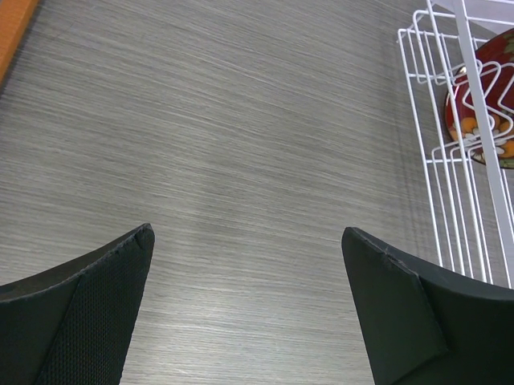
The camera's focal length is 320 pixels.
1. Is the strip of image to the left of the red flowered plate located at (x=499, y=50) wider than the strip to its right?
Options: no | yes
yes
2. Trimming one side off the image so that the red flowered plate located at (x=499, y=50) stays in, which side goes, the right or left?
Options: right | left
left
